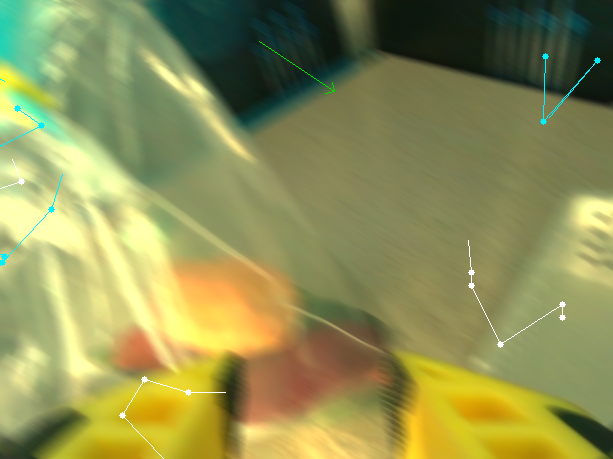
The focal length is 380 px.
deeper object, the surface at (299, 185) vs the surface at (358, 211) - the surface at (299, 185)
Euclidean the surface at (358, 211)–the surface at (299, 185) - 4.4 in
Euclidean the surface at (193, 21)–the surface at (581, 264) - 26.0 in
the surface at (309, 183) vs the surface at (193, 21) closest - the surface at (309, 183)
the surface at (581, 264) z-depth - 12.1 in
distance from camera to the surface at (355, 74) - 28.8 in
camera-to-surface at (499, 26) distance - 20.8 in
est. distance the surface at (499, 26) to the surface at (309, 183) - 13.8 in
